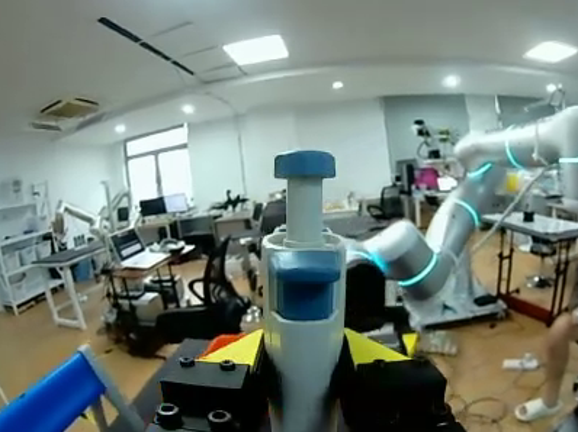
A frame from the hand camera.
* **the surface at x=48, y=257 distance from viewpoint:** 2.65m.
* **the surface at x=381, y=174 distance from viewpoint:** 5.22m.
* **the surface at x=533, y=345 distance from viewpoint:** 1.46m.
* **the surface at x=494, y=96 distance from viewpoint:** 4.76m.
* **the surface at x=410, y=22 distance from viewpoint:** 2.43m.
